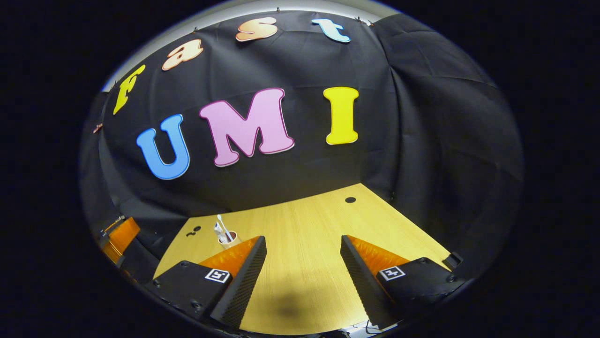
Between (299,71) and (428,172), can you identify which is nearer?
(299,71)

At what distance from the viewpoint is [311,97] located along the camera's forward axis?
56.3 centimetres

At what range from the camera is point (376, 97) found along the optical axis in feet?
1.997

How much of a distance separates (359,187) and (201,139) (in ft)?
2.784

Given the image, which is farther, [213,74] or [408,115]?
[408,115]

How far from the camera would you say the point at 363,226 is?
0.509 m

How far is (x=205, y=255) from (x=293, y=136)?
0.703 metres

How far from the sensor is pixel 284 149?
0.637 metres

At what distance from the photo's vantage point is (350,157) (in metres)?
0.729

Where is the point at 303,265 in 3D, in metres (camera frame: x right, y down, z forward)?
(0.010, 0.330, 0.389)

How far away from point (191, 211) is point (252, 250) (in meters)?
0.867

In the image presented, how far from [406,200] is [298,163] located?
0.699m

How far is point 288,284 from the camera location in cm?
32.1

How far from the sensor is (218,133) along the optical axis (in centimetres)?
53.0

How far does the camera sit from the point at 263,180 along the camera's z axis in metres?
0.682

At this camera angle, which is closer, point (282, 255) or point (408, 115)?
point (282, 255)

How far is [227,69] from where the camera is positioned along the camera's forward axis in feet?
1.385

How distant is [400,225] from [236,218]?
0.780 metres

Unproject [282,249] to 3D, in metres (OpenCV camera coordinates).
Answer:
(-0.066, 0.315, 0.477)

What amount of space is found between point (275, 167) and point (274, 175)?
45mm

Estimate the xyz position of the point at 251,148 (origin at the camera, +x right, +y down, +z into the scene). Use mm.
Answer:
(-203, -119, 597)
